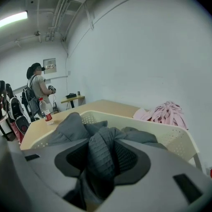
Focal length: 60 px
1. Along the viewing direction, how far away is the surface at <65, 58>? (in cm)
About 178.9 cm
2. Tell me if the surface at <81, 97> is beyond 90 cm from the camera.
Yes
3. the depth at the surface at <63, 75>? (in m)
About 1.948 m
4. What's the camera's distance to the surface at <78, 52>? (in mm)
About 1193 mm
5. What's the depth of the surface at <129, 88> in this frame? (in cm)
About 67.4 cm
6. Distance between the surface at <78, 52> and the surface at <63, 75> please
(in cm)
About 123.6 cm
